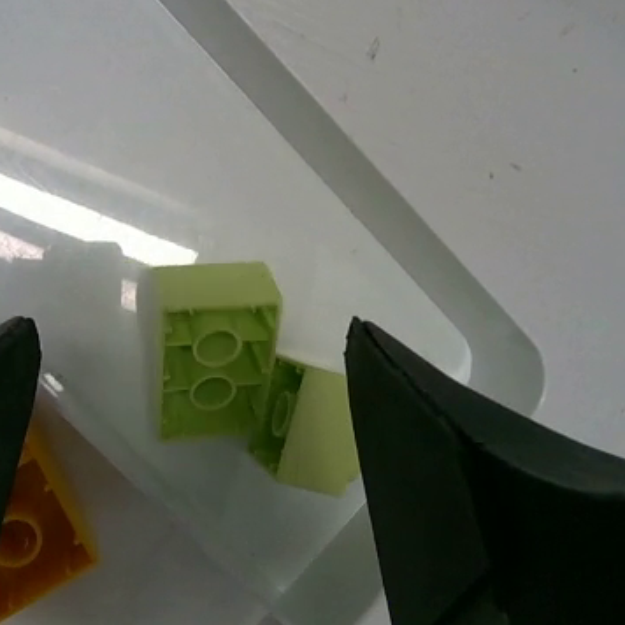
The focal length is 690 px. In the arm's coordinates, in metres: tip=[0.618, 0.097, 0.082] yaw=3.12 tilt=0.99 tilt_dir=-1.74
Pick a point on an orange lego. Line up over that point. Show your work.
Orange lego: at (46, 546)
Going straight down, the gripper lands at: (171, 332)
Gap right in the image ≈ -0.031 m
Gap up in the image ≈ -0.055 m
Image right, in the arm's axes = (cos(yaw), sin(yaw)) = (cos(3.12), sin(3.12)) = (-1.000, 0.022)
Image up, in the arm's axes = (-sin(yaw), cos(yaw)) = (-0.022, -1.000)
Move = gap right × image right + gap up × image up = -0.031 × (-1.000, 0.022) + (-0.055) × (-0.022, -1.000) = (0.032, 0.054) m
Target = tip + move = (0.618, 0.097) + (0.032, 0.054) = (0.650, 0.151) m
Distance to move = √(0.032² + 0.054²) = 0.063 m
Already lined up (within 0.02 m)? 0.063 ≥ 0.02, so no
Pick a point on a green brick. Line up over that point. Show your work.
Green brick: at (222, 309)
Going straight down, the gripper lands at: (171, 332)
Gap right in the image ≈ 0.013 m
Gap up in the image ≈ 0.006 m
Image right, in the arm's axes = (cos(yaw), sin(yaw)) = (cos(3.12), sin(3.12)) = (-1.000, 0.022)
Image up, in the arm's axes = (-sin(yaw), cos(yaw)) = (-0.022, -1.000)
Move = gap right × image right + gap up × image up = 0.013 × (-1.000, 0.022) + 0.006 × (-0.022, -1.000) = (-0.013, -0.006) m
Target = tip + move = (0.618, 0.097) + (-0.013, -0.006) = (0.605, 0.091) m
Distance to move = √((-0.013)² + (-0.006)²) = 0.014 m
Already lined up (within 0.02 m)? 0.014 < 0.02, so yes
